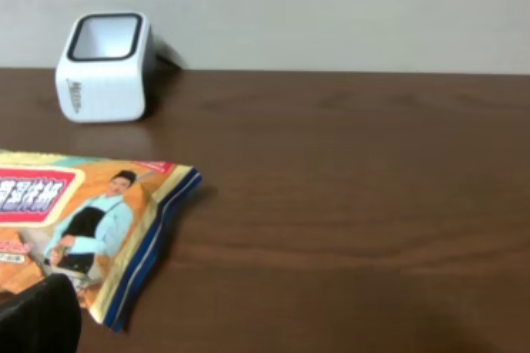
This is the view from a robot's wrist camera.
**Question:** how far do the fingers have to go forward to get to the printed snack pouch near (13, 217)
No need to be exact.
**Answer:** 187 mm.

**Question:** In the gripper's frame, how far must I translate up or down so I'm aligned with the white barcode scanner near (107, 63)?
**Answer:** 51 mm down.

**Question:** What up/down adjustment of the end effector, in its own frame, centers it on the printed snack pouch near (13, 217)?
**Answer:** 104 mm down.

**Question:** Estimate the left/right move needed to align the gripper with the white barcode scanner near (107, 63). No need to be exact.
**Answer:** 204 mm to the left.

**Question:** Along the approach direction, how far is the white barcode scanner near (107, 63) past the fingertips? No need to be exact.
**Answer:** 388 mm.

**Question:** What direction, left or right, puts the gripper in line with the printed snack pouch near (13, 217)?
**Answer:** Left.

